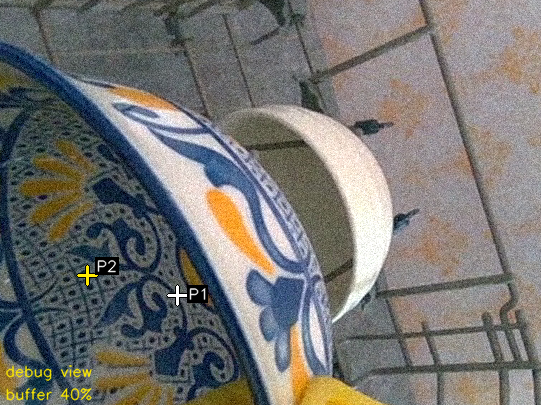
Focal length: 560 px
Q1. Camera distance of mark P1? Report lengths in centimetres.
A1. Maybe 15.2 centimeters.

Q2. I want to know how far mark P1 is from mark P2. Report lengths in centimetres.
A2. Close to 2.7 centimeters.

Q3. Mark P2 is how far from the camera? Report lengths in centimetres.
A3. Estimated at 15.7 centimeters.

